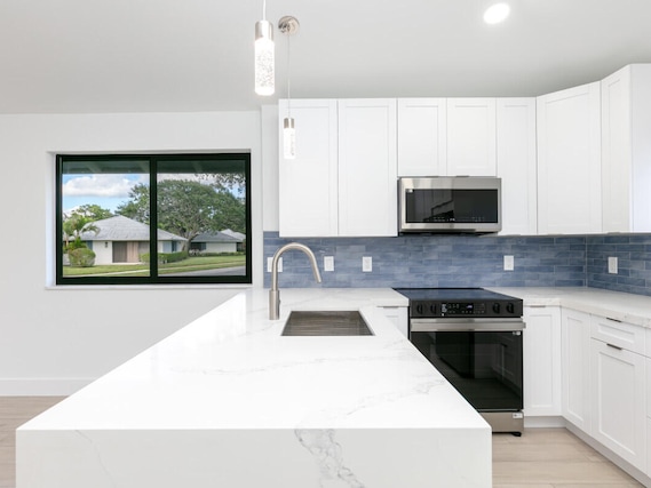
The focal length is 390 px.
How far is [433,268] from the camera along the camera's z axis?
3.18 m

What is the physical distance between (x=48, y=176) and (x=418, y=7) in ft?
10.6

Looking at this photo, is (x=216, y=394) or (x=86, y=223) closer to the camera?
(x=216, y=394)

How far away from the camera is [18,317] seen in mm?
3268

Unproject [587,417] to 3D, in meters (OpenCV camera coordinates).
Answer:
(1.58, 1.05, 2.37)

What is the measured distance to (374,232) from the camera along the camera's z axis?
9.29 feet

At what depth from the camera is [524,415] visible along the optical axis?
8.50ft

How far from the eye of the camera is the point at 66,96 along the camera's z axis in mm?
2903

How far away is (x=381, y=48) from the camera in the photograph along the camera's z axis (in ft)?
7.53

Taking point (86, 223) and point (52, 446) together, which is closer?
point (52, 446)

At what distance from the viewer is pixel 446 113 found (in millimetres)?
2796

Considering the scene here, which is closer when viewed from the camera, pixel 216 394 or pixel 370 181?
pixel 216 394

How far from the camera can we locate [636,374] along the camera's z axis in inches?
78.4

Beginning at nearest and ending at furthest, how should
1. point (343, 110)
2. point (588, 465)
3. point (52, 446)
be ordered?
1. point (52, 446)
2. point (588, 465)
3. point (343, 110)

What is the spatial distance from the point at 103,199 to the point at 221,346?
292 cm

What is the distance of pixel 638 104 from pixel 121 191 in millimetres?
3941

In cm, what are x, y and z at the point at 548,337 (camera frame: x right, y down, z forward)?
(148, 62, 258)

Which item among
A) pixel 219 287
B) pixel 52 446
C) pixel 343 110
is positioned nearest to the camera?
pixel 52 446

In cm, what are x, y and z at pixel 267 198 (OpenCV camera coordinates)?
(-48, -37, 315)

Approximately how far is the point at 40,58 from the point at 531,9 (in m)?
2.83

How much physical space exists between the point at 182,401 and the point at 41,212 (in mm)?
3334

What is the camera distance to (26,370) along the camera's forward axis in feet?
10.7

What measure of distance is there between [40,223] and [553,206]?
4.08 metres
